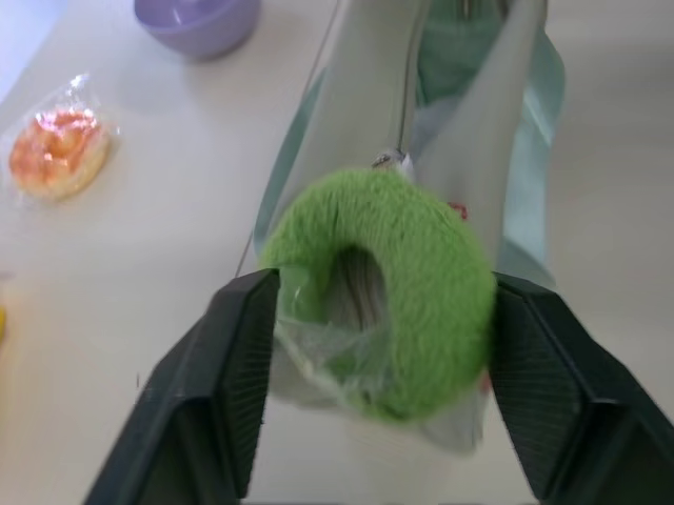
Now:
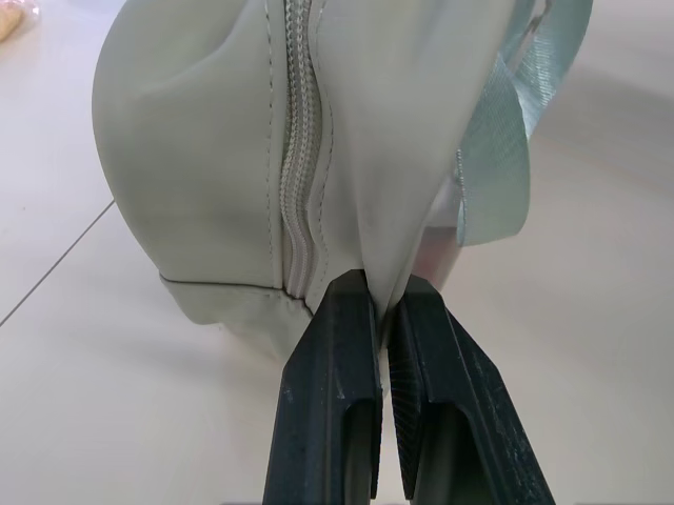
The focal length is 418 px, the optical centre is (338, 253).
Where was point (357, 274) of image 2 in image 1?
on the gripper
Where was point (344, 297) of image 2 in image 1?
on the gripper
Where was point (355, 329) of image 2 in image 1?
on the gripper
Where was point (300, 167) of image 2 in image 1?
hidden
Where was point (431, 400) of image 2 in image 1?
on the gripper
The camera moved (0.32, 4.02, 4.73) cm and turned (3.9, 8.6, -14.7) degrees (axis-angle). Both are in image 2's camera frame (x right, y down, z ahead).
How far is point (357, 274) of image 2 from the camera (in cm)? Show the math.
Same point in image 1: it moves with the camera, so can't triangulate
Depth ≈ 8.5 cm
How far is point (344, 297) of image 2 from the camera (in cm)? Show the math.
Same point in image 1: it moves with the camera, so can't triangulate
Depth ≈ 7.5 cm
